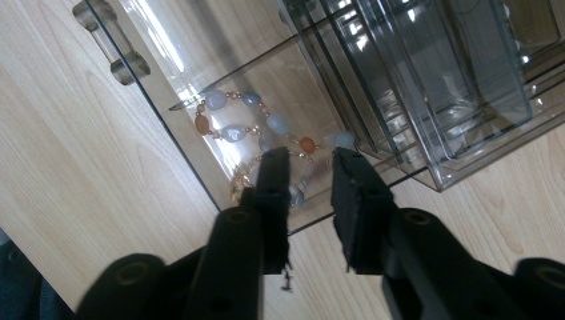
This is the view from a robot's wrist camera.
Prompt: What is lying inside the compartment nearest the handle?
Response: A beaded piece of jewelry with pale blue and orange-brown beads is lying in it.

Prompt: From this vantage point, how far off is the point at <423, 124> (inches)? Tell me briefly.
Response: Close to 4.5 in.

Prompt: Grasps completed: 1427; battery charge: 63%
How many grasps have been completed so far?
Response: 1427 grasps

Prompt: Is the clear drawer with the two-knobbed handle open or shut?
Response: Open

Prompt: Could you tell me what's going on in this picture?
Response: A black two-fingered gripper hovers over a transparent plastic organizer with a drawer pulled out. A string of beads lies in the drawer, and the organizer rests on a light wood-grain surface.

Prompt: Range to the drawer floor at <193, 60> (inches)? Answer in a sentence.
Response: The camera is 7.8 in from the drawer floor at <193, 60>.

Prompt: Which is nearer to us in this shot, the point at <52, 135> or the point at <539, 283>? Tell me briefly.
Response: The point at <539, 283>.

